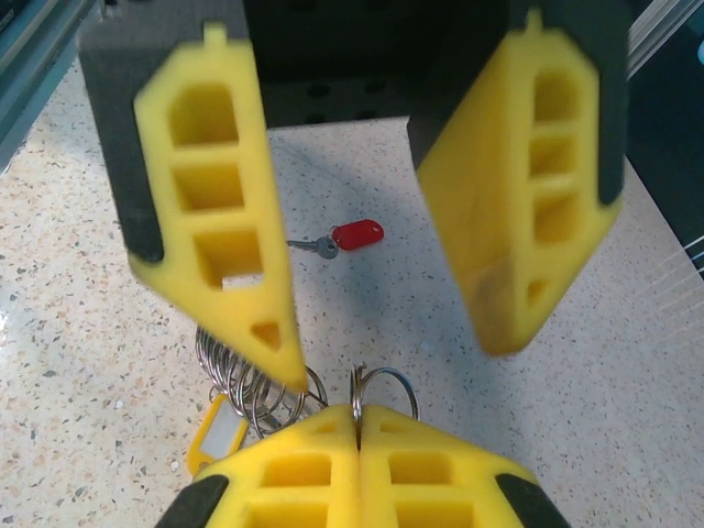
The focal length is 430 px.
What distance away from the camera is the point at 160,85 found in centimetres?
6.7

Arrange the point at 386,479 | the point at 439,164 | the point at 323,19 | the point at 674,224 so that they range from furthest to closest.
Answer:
1. the point at 674,224
2. the point at 439,164
3. the point at 323,19
4. the point at 386,479

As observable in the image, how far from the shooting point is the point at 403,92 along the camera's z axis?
0.123 meters

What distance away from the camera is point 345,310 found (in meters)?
0.297

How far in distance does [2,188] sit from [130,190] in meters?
0.254

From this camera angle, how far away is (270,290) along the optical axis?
0.074 meters

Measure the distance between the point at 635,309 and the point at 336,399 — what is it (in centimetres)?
34.7

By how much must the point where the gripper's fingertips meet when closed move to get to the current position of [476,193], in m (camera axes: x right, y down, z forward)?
(0.026, -0.051, 0.003)

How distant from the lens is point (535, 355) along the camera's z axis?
0.342 meters

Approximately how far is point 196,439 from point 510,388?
8.58 inches

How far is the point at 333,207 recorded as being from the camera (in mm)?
350

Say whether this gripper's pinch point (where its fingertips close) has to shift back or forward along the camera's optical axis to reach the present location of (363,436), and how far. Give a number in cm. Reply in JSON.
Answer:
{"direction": "back", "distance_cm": 1.7}

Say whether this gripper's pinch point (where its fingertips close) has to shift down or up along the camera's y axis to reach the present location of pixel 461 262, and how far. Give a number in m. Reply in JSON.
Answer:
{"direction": "up", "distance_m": 0.036}

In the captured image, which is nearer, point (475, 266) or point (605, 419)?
point (475, 266)

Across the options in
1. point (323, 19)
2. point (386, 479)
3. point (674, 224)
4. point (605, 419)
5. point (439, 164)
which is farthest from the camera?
point (674, 224)

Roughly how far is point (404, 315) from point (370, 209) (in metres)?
0.101

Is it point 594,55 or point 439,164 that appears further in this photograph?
point 439,164

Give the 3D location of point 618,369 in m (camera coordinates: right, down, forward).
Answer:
(0.231, 0.088, 0.372)

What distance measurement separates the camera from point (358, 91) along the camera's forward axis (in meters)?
0.120

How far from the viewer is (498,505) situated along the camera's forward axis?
0.056 meters

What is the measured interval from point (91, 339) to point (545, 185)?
230 mm

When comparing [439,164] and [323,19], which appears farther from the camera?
[439,164]

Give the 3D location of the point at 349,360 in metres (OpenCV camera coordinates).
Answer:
(-0.003, 0.059, 0.277)

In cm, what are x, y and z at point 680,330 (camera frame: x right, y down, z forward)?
(34.0, 6.5, 44.3)

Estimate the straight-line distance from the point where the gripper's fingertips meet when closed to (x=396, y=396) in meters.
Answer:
0.189

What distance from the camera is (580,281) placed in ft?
1.396

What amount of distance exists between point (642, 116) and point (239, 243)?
78.0cm
